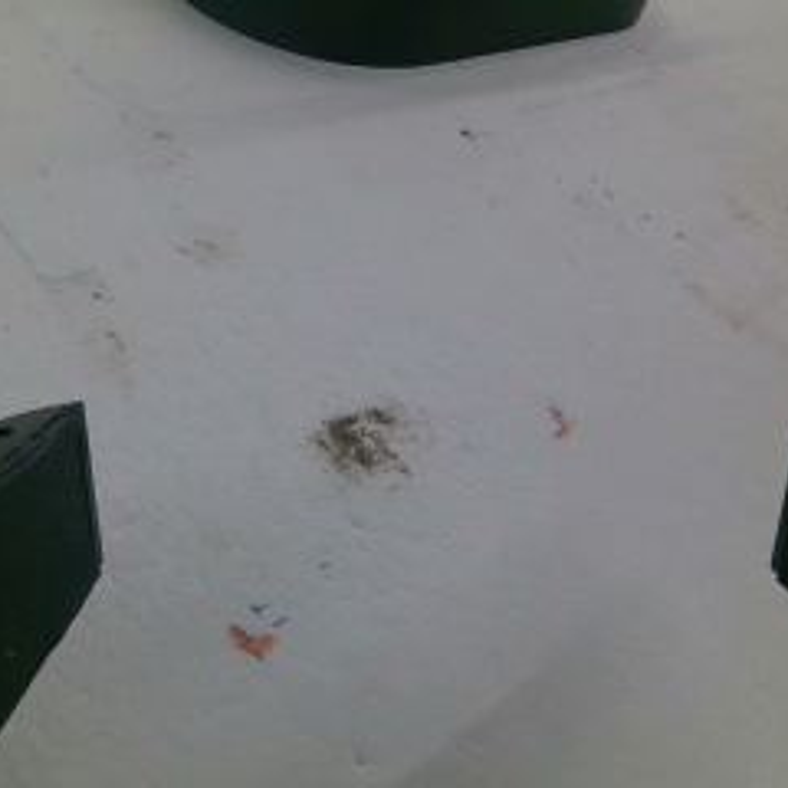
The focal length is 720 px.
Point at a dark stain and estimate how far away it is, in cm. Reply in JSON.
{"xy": [352, 438], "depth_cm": 17.0}
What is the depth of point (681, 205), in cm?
27.9
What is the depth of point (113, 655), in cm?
12.7
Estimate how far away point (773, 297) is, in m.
0.254
